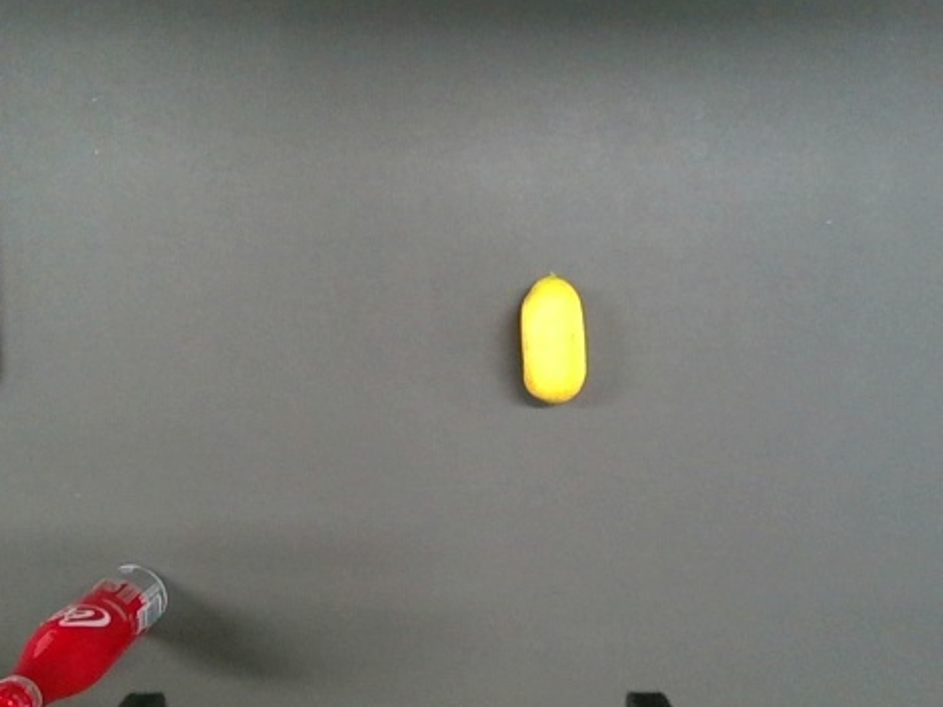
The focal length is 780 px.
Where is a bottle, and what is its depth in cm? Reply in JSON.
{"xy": [75, 647], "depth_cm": 50.1}
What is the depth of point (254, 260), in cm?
56.6
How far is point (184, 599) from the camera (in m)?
0.621
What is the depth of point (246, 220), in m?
0.561
